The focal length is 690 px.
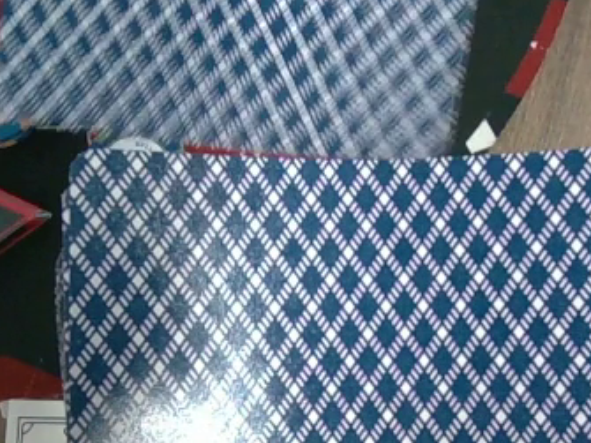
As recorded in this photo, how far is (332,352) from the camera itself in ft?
0.238

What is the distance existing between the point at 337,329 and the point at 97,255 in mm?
26

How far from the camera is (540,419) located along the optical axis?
0.069 metres

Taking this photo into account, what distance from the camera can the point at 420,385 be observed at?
0.234 ft

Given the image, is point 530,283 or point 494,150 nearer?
point 530,283

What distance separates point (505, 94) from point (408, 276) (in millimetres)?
218

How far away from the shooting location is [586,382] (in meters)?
0.069

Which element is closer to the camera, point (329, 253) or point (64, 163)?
point (329, 253)

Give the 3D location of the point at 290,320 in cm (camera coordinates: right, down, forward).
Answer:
(-0.1, 1.1, 7.3)

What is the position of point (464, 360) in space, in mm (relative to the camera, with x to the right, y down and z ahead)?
(18, 15, 71)

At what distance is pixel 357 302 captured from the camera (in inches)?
2.89

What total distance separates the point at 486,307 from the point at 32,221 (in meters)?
0.242

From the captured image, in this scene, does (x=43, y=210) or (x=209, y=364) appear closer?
(x=209, y=364)

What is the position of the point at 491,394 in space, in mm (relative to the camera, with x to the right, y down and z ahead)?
(21, 18, 70)

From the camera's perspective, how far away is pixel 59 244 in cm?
28.1

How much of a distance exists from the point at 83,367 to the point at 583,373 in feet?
0.171

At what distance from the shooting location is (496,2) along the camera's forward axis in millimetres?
280

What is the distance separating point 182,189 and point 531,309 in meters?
0.039

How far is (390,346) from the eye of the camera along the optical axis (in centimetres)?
7.2

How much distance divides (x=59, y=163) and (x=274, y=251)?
0.234 m

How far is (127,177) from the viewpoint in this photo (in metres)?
0.074
